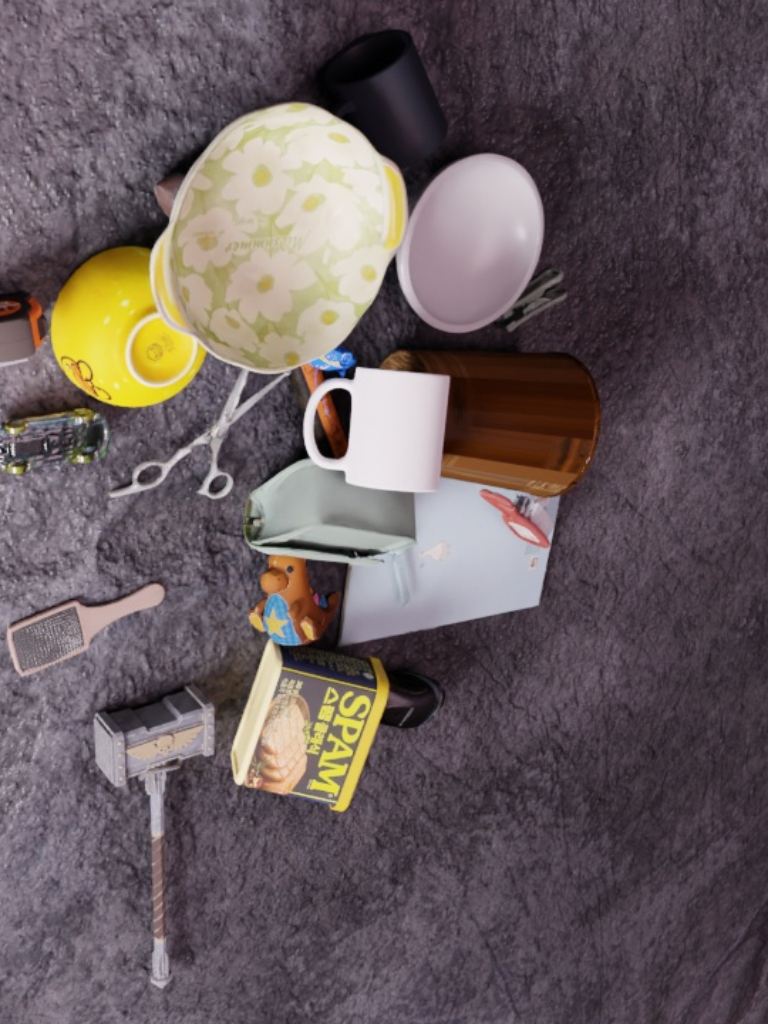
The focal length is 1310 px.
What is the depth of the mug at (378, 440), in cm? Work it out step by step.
Opposite edges: (302, 430), (445, 430)
Real size ≈ 11.2 cm
Apparent size = 445 - 302 = 143 px
Distance from the camera = focal length · real size / apparent size = 1310 · 11.2 / 143 = 102.6 cm
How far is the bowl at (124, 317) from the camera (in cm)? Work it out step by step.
Opposite edges: (81, 263), (159, 403)
Real size ≈ 11.7 cm
Apparent size = √((159 - 81)² + (403 - 263)²) = 160 px
Distance from the camera = focal length · real size / apparent size = 1310 · 11.7 / 160 = 95.8 cm
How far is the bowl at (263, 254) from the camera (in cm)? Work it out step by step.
Opposite edges: (342, 119), (215, 356)
Real size ≈ 19.3 cm
Apparent size = √((342 - 215)² + (356 - 119)²) = 269 px
Distance from the camera = focal length · real size / apparent size = 1310 · 19.3 / 269 = 94.0 cm
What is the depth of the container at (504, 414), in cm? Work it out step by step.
Opposite edges: (379, 365), (588, 369)
Real size ≈ 18.3 cm
Apparent size = √((588 - 379)² + (369 - 365)²) = 209 px
Distance from the camera = focal length · real size / apparent size = 1310 · 18.3 / 209 = 114.7 cm
